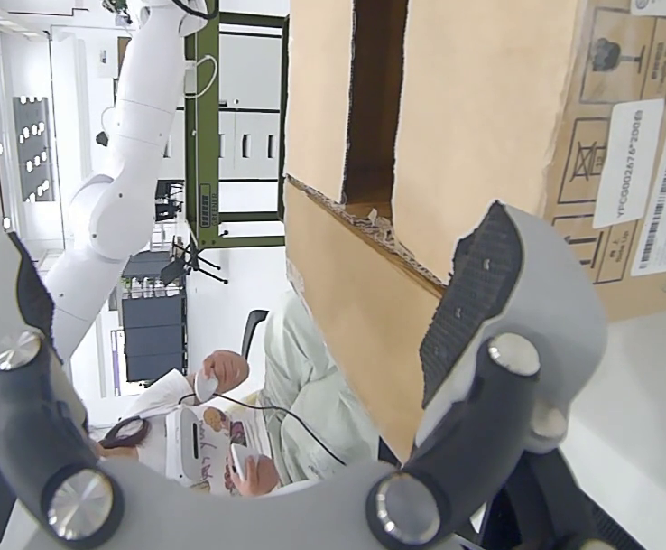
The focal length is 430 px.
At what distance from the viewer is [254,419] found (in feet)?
3.396

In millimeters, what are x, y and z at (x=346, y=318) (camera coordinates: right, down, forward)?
(8, 33, 343)

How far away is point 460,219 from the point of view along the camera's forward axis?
8.60 inches

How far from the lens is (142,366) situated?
219.60 inches

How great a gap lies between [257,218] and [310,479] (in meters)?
0.776

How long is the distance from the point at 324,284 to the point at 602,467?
24.4cm

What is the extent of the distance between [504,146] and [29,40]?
7.638m

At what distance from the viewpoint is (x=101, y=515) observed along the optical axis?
0.054 meters

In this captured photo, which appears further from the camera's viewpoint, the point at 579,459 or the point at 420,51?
the point at 579,459

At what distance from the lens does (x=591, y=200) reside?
0.181 m

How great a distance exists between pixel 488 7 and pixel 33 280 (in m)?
0.196

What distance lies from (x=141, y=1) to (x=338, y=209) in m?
0.399

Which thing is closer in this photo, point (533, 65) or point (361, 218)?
point (533, 65)

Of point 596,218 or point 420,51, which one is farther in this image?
point 420,51

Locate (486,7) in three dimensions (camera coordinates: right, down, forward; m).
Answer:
(0.066, -0.112, 0.175)

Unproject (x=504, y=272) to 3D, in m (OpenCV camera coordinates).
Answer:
(0.033, -0.001, 0.089)

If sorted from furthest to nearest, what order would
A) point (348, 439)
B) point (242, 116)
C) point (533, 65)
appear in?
1. point (242, 116)
2. point (348, 439)
3. point (533, 65)

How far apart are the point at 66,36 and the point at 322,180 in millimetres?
6904

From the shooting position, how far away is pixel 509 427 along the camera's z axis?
0.073 metres

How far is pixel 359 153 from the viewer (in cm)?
34.3

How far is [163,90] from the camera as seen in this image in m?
0.508

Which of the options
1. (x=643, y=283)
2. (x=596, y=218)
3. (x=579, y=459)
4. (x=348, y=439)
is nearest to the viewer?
(x=596, y=218)

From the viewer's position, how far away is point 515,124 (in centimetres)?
17.5
